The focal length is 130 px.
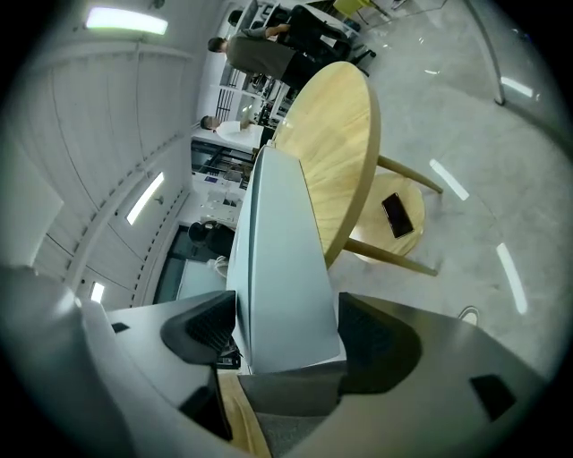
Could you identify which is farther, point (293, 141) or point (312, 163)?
point (293, 141)

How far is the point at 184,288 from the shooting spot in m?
3.002

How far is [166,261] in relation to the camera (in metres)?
3.131

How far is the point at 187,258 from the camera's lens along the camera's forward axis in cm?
343.2

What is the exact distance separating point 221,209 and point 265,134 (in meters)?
2.821

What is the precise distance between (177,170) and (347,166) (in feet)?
15.715

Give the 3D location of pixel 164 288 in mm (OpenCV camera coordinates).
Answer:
(-3264, 1664, 2742)

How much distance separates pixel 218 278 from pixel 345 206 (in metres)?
4.258

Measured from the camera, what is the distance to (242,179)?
5.338 metres

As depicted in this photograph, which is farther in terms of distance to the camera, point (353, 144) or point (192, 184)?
point (192, 184)

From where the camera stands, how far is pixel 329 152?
136 millimetres

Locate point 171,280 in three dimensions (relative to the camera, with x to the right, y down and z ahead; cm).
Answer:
(-314.1, 147.9, 294.5)

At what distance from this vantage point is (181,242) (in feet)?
11.679

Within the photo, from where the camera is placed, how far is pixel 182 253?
3.418m

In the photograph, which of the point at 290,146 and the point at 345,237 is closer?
the point at 345,237

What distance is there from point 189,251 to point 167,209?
1468 millimetres

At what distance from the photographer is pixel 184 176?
3717 millimetres
